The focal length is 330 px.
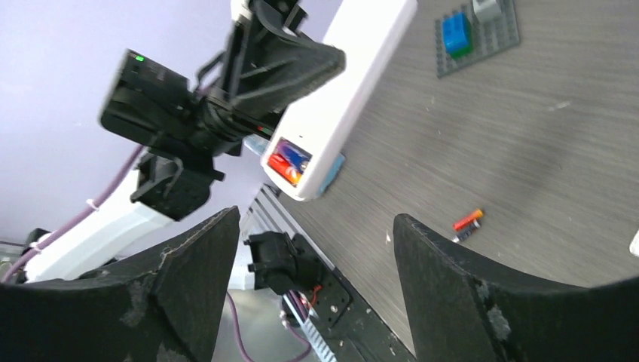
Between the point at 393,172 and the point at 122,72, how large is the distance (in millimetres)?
422

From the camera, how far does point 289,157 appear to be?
199 millimetres

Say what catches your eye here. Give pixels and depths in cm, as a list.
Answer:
- table (527, 166): 41.1 cm
- grey brick plate (476, 30): 52.3 cm

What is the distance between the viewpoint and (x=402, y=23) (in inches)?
6.88

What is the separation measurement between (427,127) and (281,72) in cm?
38.4

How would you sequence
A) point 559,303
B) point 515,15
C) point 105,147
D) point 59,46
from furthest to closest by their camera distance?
point 105,147
point 59,46
point 515,15
point 559,303

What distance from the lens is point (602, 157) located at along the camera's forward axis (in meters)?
0.36

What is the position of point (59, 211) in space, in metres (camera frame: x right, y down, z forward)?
(-0.511, 0.057, 0.627)

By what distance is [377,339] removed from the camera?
474mm

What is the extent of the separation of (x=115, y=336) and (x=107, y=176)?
69.7 centimetres

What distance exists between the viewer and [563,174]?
380 mm

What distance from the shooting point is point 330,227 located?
62.4cm

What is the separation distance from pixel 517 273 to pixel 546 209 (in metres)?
0.37

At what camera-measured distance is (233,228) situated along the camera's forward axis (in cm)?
14.4

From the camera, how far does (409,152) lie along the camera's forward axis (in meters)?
0.55

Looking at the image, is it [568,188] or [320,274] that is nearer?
[568,188]

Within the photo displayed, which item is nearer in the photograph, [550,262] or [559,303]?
[559,303]

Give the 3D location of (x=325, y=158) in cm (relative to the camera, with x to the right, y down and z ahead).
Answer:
(0.2, -1.3, 18.1)
